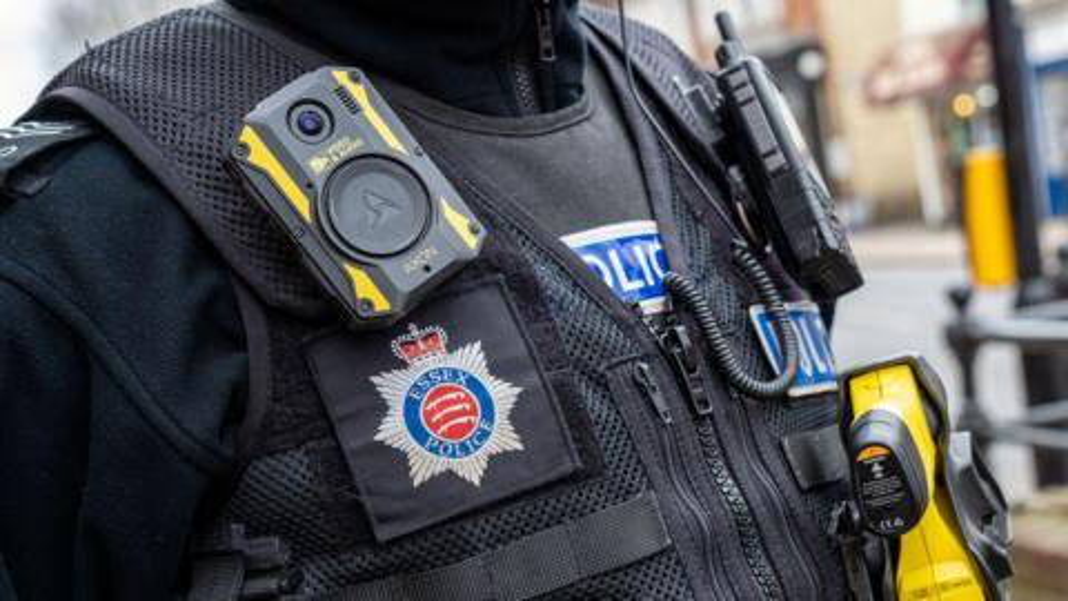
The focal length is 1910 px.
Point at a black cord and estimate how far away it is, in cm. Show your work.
Pixel: (722, 339)
Edge pixels: (673, 272), (786, 390)
Apparent size = sqrt((786 - 673)^2 + (390 - 272)^2) = 163 px
Actual size: about 7.8 cm
Distance from the camera = focal length * actual size / apparent size = 1910 * 7.8 / 163 = 91.4 cm
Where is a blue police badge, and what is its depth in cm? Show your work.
Pixel: (446, 408)
Edge pixels: (403, 337), (483, 473)
Apparent size = sqrt((483 - 403)^2 + (473 - 337)^2) = 158 px
Actual size: about 6.8 cm
Distance from the camera = focal length * actual size / apparent size = 1910 * 6.8 / 158 = 82.2 cm
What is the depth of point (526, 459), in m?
0.83
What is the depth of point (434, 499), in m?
0.81
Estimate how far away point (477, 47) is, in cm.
89.4
